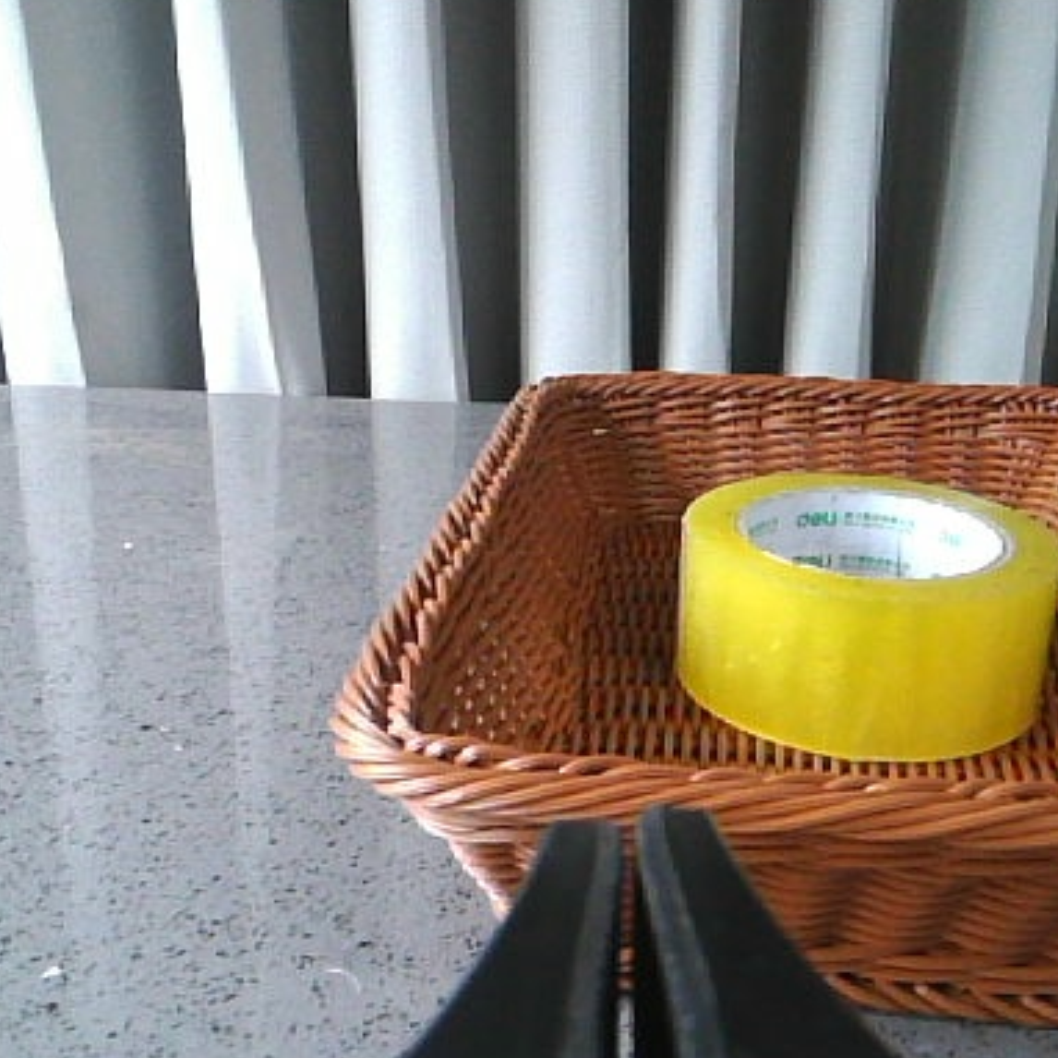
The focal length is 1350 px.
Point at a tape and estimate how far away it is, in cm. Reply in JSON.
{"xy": [868, 616], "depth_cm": 36.0}
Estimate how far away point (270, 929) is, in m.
0.320
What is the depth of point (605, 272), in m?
0.752
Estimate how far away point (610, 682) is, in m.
0.421
